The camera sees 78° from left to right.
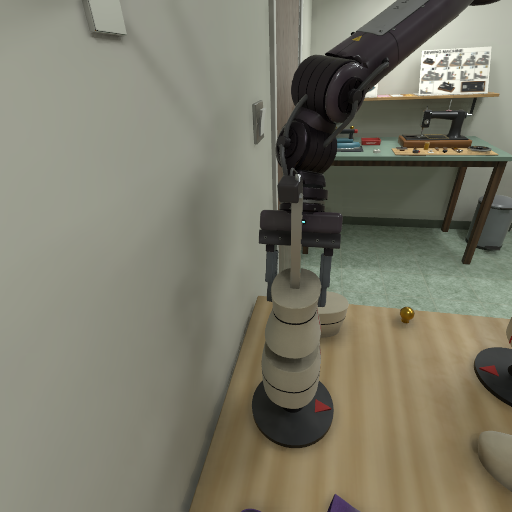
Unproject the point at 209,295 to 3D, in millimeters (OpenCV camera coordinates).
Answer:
(-73, 62, 493)

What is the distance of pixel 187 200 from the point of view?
390mm

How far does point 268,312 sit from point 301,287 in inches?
14.64

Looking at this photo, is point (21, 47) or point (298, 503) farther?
point (298, 503)

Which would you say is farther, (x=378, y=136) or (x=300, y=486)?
(x=378, y=136)

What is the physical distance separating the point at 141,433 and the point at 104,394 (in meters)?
0.091

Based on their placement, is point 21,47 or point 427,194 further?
point 427,194

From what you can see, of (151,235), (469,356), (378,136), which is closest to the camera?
(151,235)

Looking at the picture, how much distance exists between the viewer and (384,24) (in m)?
0.373

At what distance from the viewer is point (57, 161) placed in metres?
0.197

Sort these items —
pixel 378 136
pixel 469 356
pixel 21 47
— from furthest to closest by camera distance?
pixel 378 136, pixel 469 356, pixel 21 47

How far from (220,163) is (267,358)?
31.1 cm

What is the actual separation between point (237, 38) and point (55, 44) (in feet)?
1.463

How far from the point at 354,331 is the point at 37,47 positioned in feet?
2.292

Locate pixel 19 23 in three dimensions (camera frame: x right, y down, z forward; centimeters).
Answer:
(-12.7, -12.5, 16.7)

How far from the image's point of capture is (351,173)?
2.693 metres

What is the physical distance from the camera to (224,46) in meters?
0.484

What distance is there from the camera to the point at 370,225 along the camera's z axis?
2.890 m

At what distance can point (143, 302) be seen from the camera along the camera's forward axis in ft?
1.004

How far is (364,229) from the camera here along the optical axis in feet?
9.274

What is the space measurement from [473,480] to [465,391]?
158 millimetres

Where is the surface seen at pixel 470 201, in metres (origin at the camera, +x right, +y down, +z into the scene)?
(1.793, -0.456, 2.613)

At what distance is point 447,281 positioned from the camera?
2.117 m
